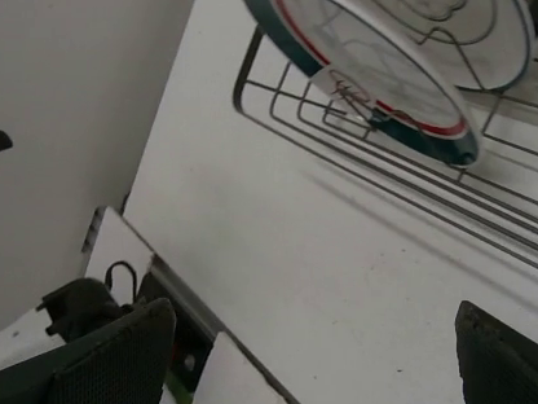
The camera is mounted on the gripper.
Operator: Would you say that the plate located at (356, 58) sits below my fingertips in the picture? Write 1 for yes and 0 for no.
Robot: 0.
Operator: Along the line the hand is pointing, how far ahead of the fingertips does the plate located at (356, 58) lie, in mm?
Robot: Roughly 262 mm.
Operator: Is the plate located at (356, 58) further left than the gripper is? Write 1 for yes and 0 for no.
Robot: 0
